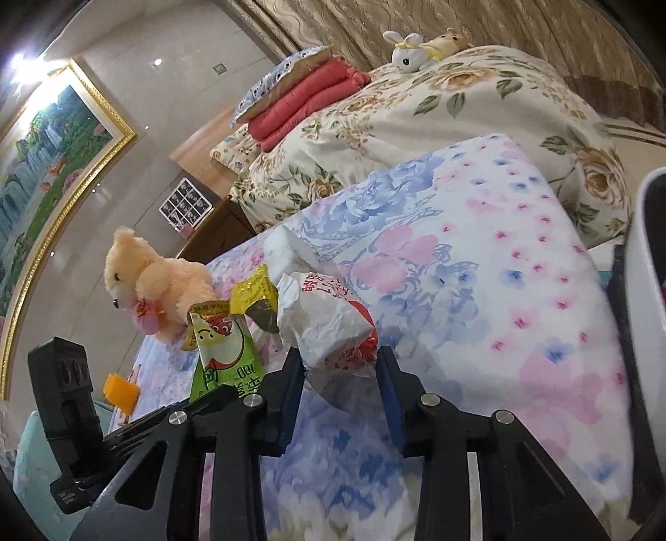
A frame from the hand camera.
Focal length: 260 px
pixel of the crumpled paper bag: (329, 328)
